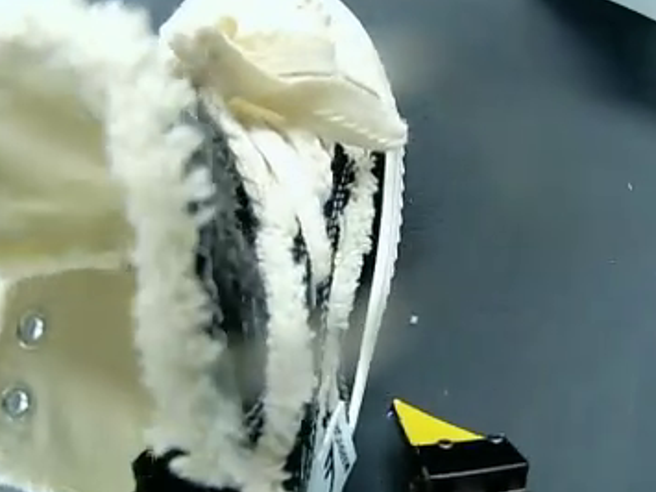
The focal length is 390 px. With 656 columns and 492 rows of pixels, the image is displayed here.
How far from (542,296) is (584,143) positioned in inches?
3.04

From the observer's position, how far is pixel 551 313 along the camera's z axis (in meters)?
0.146

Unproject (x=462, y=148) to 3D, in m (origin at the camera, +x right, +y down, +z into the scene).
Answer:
(0.056, -0.041, 0.153)

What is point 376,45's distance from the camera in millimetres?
158

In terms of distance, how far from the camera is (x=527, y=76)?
0.154m

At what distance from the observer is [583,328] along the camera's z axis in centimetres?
14.4

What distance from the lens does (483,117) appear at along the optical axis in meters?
0.153

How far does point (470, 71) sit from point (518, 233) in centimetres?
7.6

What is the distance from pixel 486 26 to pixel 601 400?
188 mm

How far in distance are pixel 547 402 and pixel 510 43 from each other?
16.9cm

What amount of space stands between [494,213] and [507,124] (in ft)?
0.136

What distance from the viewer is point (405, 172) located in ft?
0.502

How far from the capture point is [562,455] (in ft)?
0.458

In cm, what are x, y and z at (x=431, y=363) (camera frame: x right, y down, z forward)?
(4.1, 4.7, 14.7)

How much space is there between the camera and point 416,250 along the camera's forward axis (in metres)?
0.151

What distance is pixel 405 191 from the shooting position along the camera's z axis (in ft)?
0.501

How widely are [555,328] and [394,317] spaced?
0.073 m

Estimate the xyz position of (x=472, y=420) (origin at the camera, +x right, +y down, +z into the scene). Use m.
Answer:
(0.061, 0.073, 0.144)
